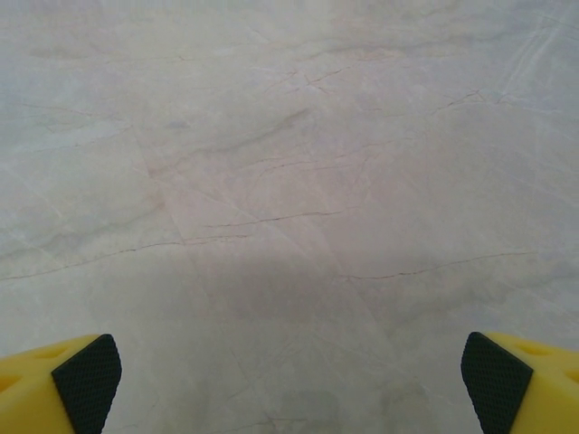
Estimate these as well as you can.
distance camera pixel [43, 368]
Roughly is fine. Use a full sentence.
From where the picture was taken, pixel [43, 368] is about 7 cm away.

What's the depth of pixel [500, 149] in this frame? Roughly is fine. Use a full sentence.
The camera is separated from pixel [500, 149] by 19 cm.

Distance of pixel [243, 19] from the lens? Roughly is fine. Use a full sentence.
Pixel [243, 19] sits 25 cm from the camera.

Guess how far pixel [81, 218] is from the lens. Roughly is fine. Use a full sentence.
Seen from the camera, pixel [81, 218] lies at a depth of 17 cm.

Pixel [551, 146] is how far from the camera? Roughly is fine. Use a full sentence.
The z-distance from the camera to pixel [551, 146] is 19 cm.

